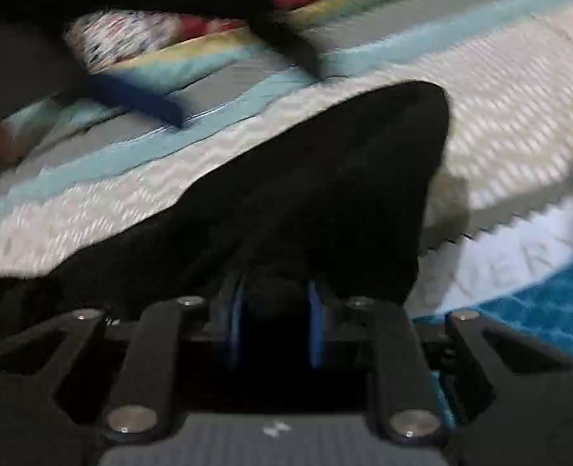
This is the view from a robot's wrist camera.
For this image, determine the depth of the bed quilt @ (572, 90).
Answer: 28.5 cm
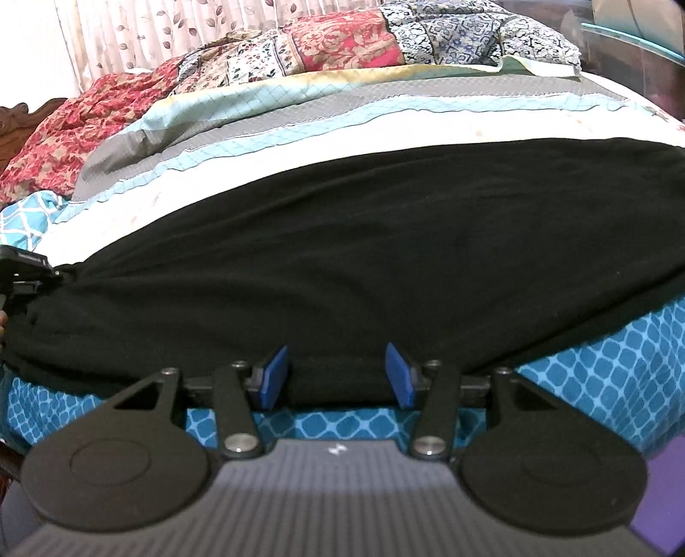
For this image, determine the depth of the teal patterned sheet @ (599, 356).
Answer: 11.6 cm
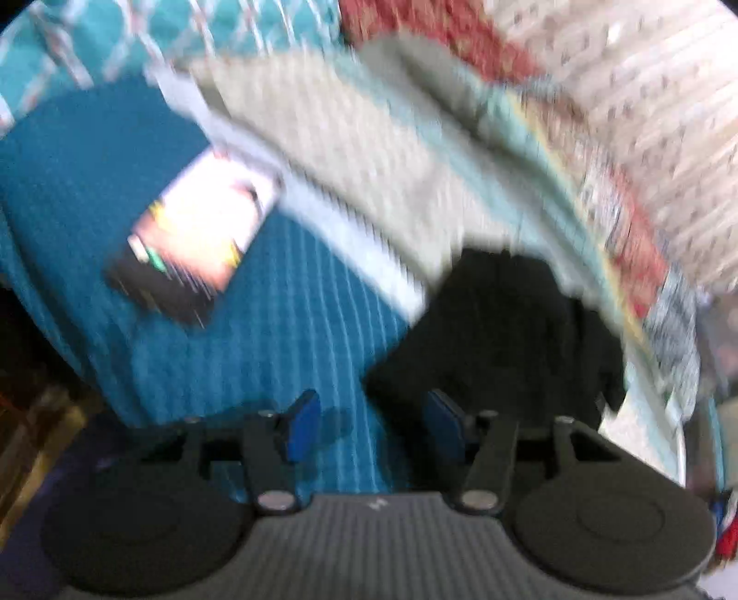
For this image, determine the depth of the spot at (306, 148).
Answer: 30.2 cm
